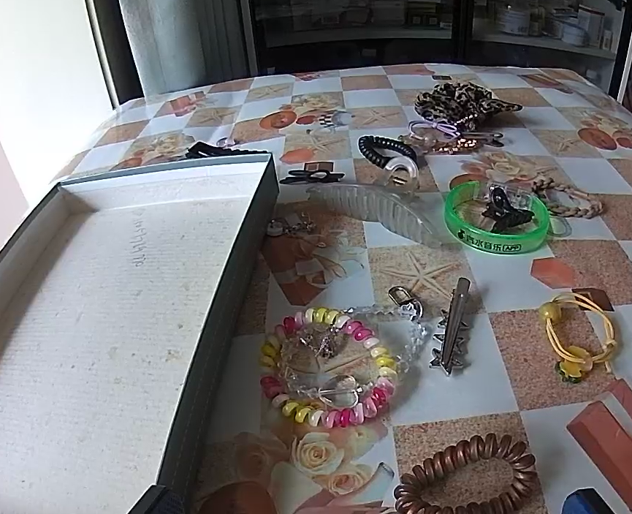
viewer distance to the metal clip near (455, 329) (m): 0.229
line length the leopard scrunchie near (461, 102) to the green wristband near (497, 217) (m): 0.182
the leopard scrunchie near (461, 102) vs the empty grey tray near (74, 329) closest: empty grey tray
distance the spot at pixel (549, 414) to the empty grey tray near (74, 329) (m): 0.285
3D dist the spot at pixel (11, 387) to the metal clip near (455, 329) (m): 0.276
